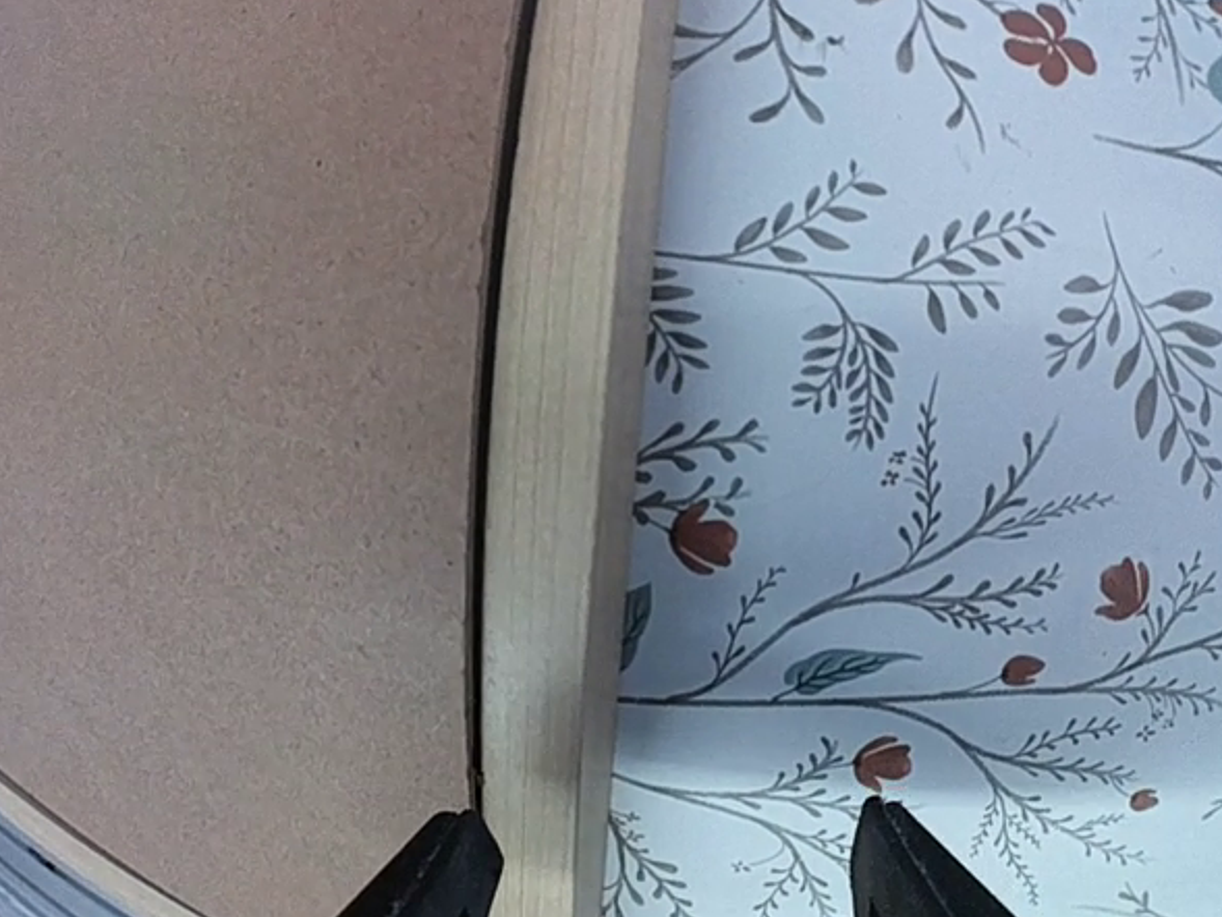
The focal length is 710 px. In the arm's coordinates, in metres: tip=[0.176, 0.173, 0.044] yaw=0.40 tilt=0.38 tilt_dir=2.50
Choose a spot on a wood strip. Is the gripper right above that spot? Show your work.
Wood strip: at (581, 223)
Going straight down, the gripper lands at: (704, 733)
Offset right in the image ~ -0.013 m
Offset up in the image ~ 0.090 m
Image right, in the arm's axes = (cos(yaw), sin(yaw)) = (cos(0.40), sin(0.40)) = (0.921, 0.389)
Image up, in the arm's axes = (-sin(yaw), cos(yaw)) = (-0.389, 0.921)
Move = offset right * image right + offset up * image up = -0.013 * (0.921, 0.389) + 0.090 * (-0.389, 0.921) = (-0.047, 0.078) m
Target = tip + move = (0.176, 0.173) + (-0.047, 0.078) = (0.129, 0.251) m
Length of the move = sqrt((-0.047)**2 + 0.078**2) = 0.091 m
Lined up (within 0.02 m)? 0.091 >= 0.02, so no
